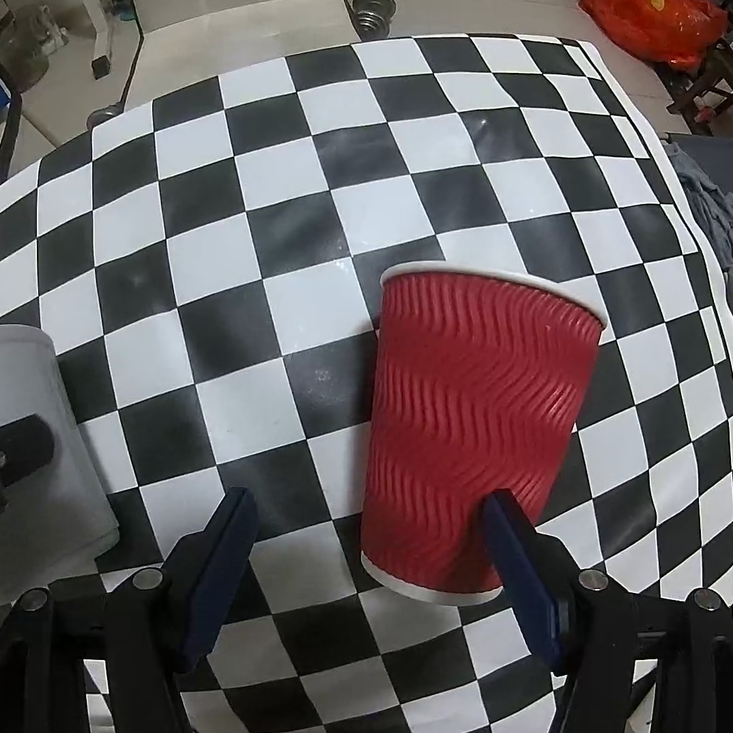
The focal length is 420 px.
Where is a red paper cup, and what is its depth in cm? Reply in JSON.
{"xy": [486, 358], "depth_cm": 12.6}
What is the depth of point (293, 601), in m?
0.183
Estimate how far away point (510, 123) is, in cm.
21.5
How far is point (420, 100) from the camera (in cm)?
21.1
